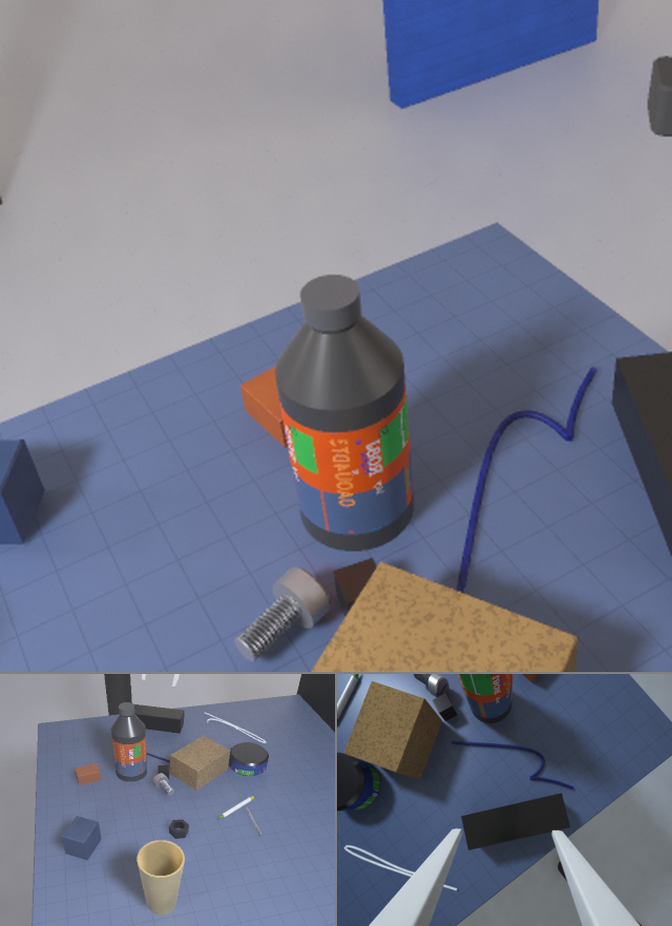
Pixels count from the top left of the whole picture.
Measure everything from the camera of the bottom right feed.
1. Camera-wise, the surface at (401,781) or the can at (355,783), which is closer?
The can at (355,783).
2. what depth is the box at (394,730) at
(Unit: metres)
0.19 metres.
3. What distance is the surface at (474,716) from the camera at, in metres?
0.24 metres.
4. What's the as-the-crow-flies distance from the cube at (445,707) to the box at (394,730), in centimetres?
8 centimetres.
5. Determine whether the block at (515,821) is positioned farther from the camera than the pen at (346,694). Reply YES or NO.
NO.
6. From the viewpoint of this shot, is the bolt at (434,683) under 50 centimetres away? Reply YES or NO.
YES.
